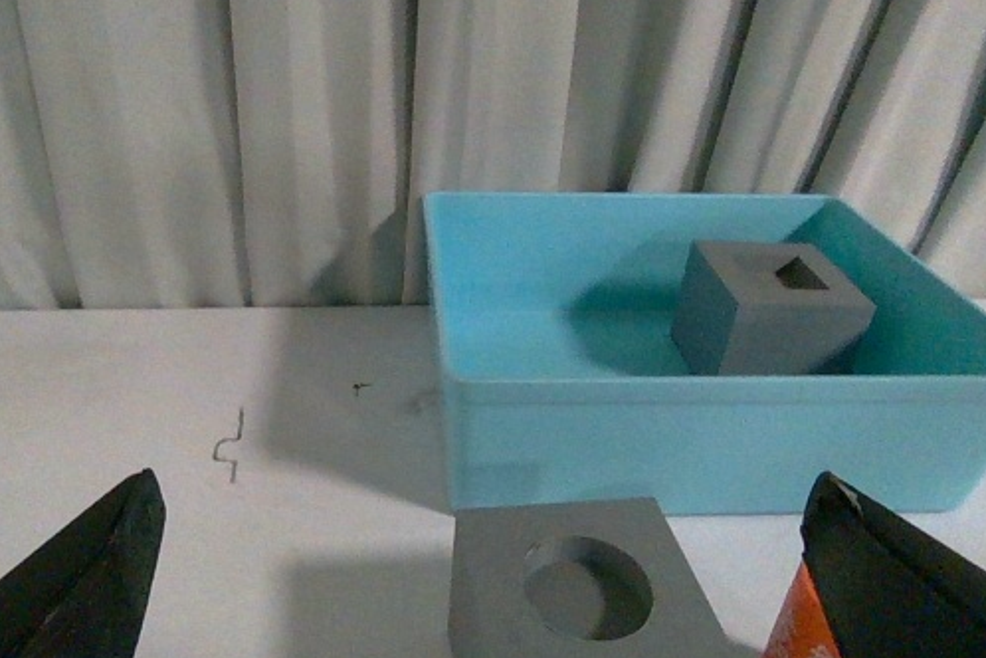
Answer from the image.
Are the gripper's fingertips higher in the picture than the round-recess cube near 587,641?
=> Yes.
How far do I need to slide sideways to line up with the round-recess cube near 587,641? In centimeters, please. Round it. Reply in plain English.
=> The lateral shift required before the jaws line up with the round-recess cube near 587,641 is 6 cm to the right.
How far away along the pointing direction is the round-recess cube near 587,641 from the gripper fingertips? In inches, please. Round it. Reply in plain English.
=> Looking down the gripper's axis, the fingertips are behind the round-recess cube near 587,641 by 4 in.
